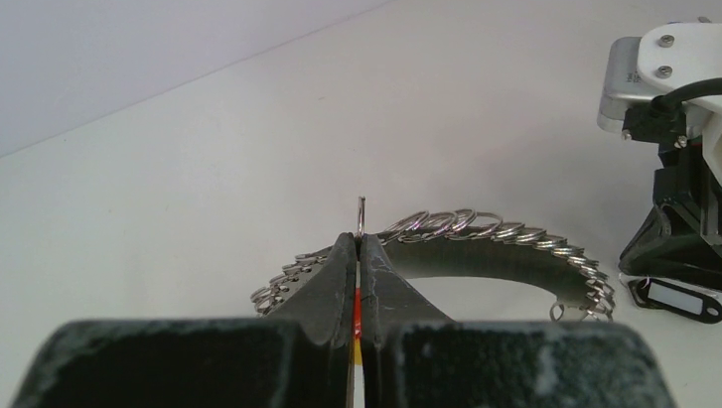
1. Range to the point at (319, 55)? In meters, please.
Estimated at 0.603 m.
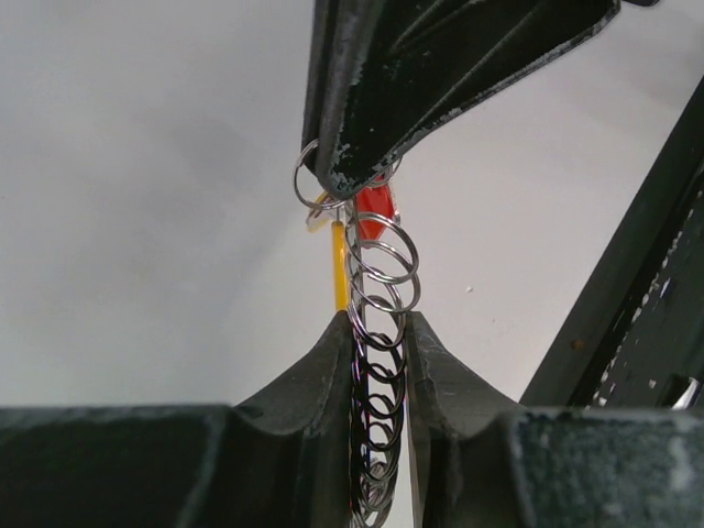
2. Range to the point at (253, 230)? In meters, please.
Estimated at 0.366 m.
